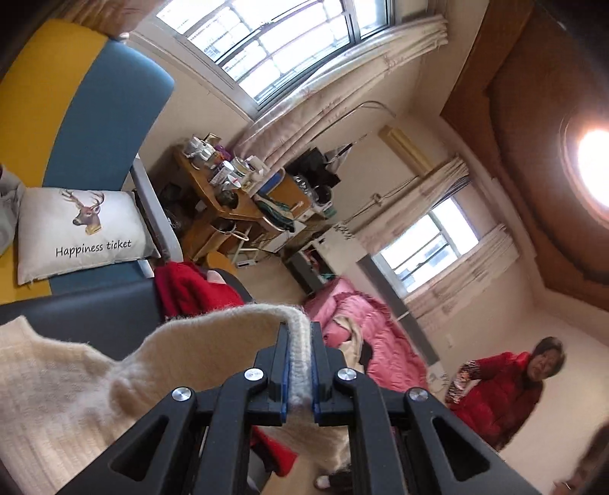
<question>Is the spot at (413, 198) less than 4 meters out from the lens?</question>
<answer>yes</answer>
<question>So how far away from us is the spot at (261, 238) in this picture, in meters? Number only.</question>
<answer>2.176</answer>
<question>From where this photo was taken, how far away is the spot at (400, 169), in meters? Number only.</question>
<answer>2.735</answer>
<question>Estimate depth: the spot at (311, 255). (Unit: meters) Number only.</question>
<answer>2.884</answer>
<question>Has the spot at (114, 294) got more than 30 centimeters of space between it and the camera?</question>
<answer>yes</answer>
